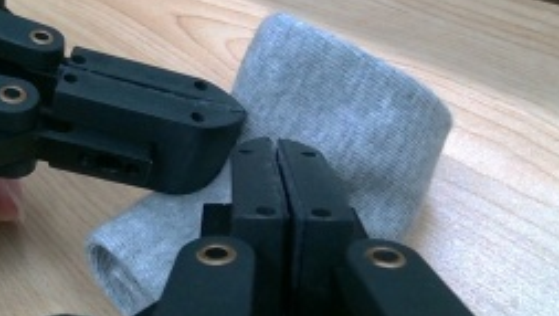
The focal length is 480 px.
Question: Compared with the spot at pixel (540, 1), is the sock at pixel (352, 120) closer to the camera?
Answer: Yes.

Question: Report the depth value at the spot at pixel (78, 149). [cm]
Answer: The spot at pixel (78, 149) sits about 10.2 cm away.

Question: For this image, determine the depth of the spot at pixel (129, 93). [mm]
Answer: Its depth is about 98 mm.

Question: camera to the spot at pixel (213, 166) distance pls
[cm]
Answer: Estimated at 10.1 cm.

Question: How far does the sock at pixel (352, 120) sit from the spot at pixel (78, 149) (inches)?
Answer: About 2.3 in, straight-line.

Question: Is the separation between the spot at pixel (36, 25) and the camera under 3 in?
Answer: No.

